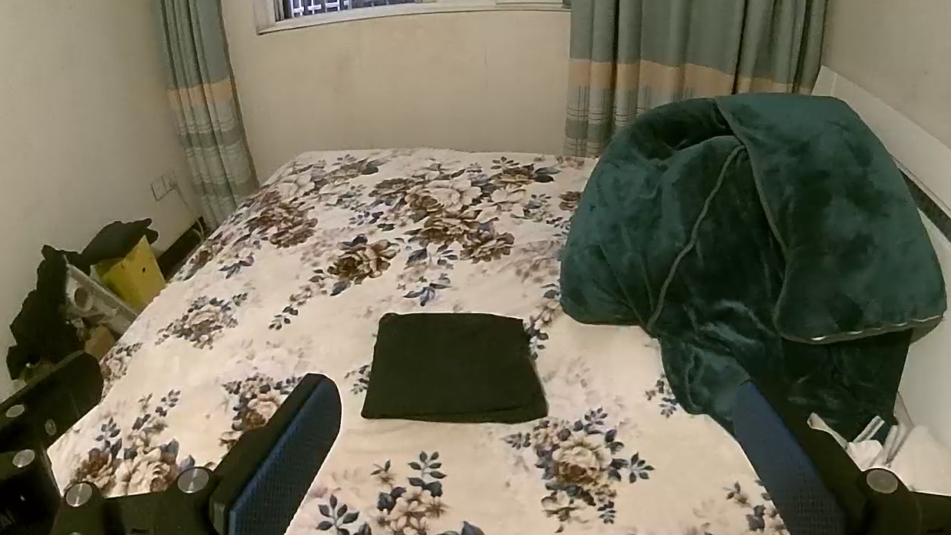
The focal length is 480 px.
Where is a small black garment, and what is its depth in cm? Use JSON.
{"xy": [438, 366], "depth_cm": 84.3}
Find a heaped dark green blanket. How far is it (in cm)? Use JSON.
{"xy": [751, 228], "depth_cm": 85.7}
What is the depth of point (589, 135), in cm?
159.4
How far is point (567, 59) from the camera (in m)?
1.533
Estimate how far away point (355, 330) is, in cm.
91.3
